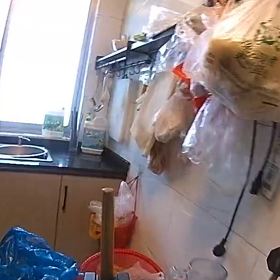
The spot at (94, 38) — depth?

6.2 ft

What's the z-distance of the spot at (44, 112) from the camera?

6.2 ft

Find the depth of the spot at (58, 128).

6.2 ft

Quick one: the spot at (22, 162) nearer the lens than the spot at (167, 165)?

No

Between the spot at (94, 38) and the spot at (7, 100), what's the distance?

2.4 ft

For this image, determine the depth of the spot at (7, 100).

5.9 ft

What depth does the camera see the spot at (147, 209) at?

4.0 ft

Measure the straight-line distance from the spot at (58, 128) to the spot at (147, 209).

3.2 ft

